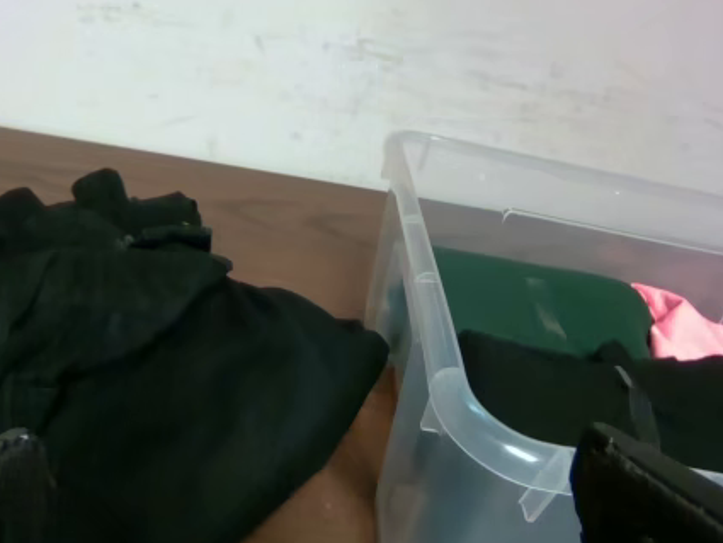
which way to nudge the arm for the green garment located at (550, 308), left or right Pretty sure it's right.
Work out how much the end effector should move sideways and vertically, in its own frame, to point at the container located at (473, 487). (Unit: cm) The sideways and vertical offset from the gripper's axis to the container located at (473, 487) is 5.7 cm right and 7.0 cm down.
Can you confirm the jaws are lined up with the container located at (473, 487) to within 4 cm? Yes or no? No
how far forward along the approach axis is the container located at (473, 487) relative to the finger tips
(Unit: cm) It's 5.5 cm.
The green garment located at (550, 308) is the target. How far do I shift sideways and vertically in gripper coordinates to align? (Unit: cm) The gripper should go 15.5 cm right and 10.3 cm down.
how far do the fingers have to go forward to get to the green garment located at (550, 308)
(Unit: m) Looks like 0.219 m.
